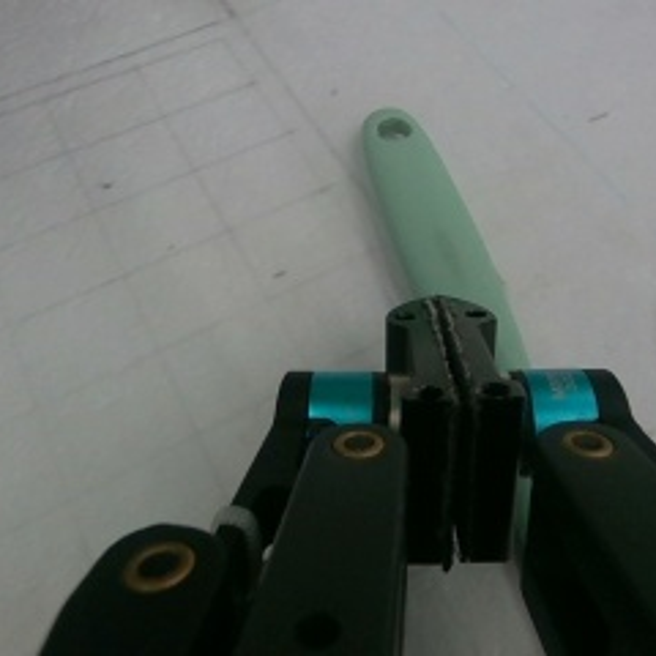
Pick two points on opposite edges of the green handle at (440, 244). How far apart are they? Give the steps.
Real span: about 1.7 cm
Edges: (403, 263), (474, 228)
Span in pixels = sqrt((474 - 403)^2 + (263 - 228)^2) = 79 px
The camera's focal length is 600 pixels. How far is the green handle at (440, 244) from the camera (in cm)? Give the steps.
Depth = focal length * real span / span in pixels = 600 * 1.7 / 79 = 12.9 cm
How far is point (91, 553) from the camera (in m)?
0.10
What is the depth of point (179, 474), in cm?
10.3
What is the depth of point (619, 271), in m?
0.12
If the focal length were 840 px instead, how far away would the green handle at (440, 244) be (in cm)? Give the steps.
Depth = focal length * real span / span in pixels = 840 * 1.7 / 79 = 18.1 cm
